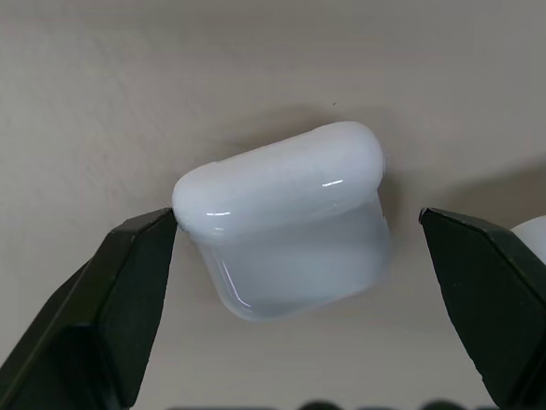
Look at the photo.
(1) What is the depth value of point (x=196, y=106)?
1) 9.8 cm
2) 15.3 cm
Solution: 1)
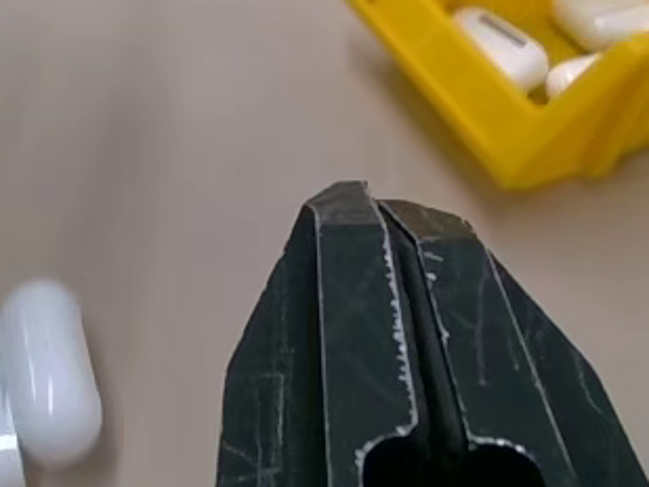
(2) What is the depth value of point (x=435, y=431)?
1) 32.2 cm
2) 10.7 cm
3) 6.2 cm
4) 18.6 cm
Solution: 3)
